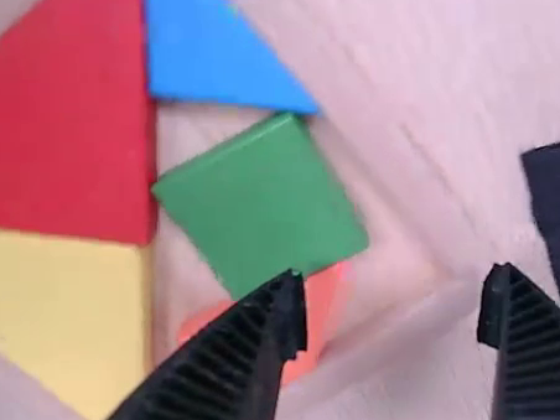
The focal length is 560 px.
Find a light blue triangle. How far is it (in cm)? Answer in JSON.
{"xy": [202, 42], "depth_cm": 11.3}
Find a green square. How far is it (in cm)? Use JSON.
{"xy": [259, 203], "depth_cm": 12.7}
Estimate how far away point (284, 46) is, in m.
0.12
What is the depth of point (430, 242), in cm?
13.9
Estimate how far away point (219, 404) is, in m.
0.09
